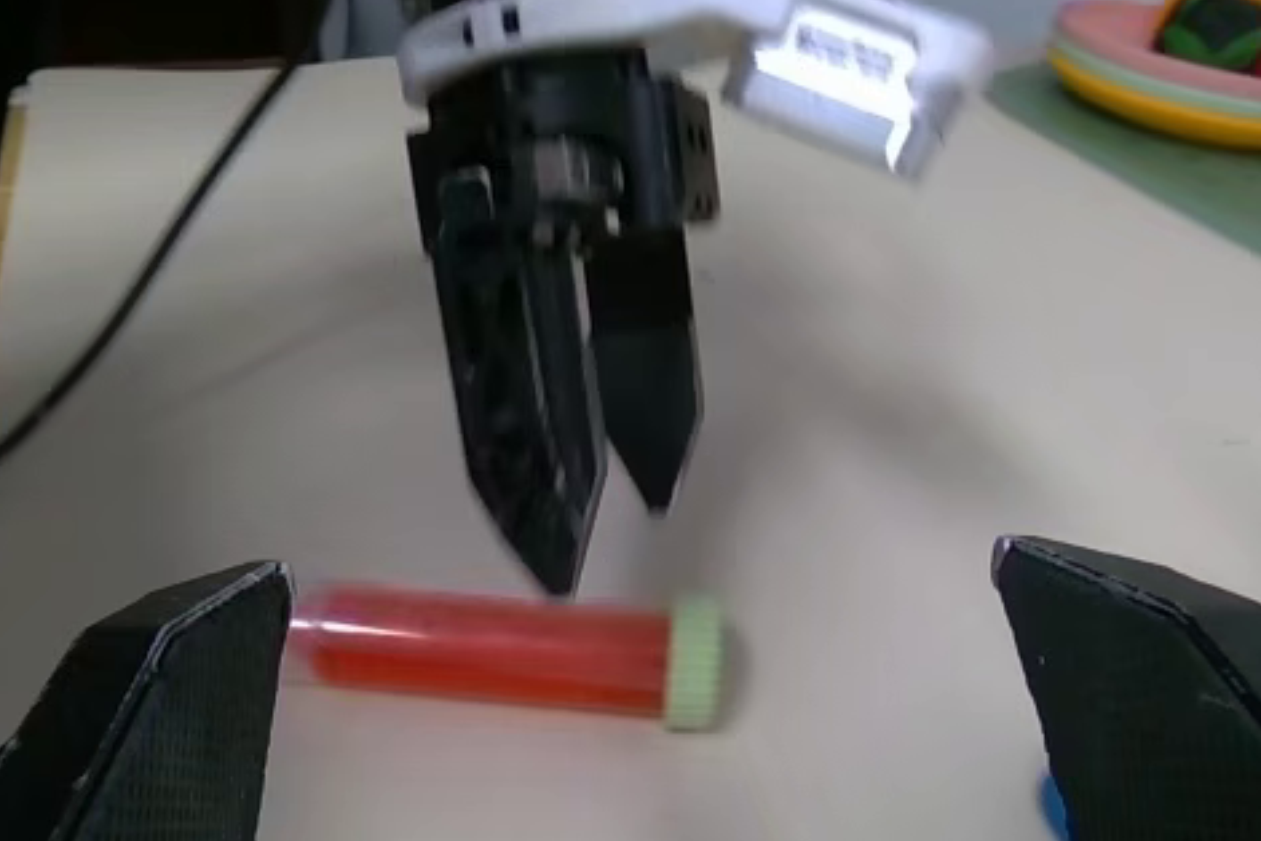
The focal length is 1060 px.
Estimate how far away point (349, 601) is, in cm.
26.6
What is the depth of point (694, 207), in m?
0.222
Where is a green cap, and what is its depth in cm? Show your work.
Pixel: (700, 633)
Edge pixels: (691, 730), (698, 599)
Apparent span = √((698 − 691)² + (730 − 599)²) = 131 px
Real span ≈ 3.2 cm
Distance from the camera = focal length × real span ÷ apparent span = 1060 × 3.2 ÷ 131 = 25.9 cm
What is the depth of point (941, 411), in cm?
38.3
